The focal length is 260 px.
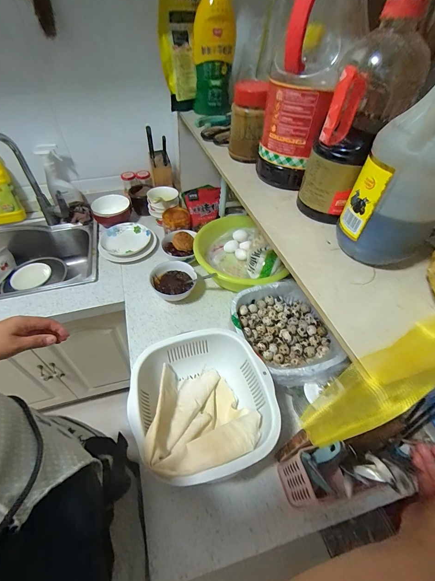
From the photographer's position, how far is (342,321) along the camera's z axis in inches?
10.40

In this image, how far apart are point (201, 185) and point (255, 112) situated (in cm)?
49.3

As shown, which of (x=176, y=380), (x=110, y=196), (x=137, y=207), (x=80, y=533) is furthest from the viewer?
(x=137, y=207)

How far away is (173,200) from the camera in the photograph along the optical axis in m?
0.932

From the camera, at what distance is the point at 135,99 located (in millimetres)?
1004

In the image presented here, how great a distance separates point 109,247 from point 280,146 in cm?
69.5

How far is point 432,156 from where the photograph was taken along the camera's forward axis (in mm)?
220

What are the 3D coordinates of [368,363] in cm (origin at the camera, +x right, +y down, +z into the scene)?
(12.6, 6.1, 23.6)

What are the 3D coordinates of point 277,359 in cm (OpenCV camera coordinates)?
(13.3, 15.7, 62.4)

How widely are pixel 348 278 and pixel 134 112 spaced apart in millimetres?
1188

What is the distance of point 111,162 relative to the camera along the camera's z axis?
1348 millimetres

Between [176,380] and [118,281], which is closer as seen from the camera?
[176,380]

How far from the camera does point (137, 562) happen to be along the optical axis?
1.278 feet

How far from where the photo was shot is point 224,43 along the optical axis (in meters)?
0.552

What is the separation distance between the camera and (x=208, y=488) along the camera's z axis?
50.6 cm

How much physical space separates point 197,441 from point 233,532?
0.165 m

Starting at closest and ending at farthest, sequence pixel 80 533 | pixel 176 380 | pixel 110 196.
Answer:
pixel 80 533 < pixel 176 380 < pixel 110 196

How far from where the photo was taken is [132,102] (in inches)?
40.14

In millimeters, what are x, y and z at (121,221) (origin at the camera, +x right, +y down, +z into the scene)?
(-372, -267, 965)

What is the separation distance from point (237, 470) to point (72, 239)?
0.993 meters

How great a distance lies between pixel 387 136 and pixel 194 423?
1.724 ft

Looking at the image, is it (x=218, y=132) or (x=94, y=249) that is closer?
(x=218, y=132)

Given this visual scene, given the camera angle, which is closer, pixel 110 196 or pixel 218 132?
pixel 218 132
